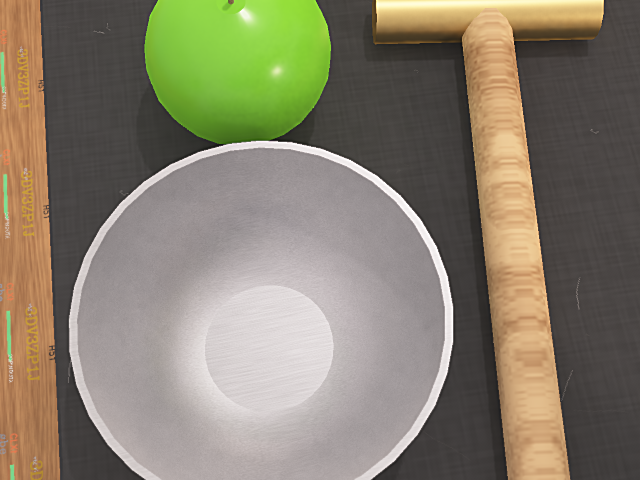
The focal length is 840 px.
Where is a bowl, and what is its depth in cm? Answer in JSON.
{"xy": [261, 319], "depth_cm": 37.3}
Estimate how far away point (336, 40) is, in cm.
42.7
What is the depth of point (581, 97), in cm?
41.7
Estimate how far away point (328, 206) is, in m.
0.362
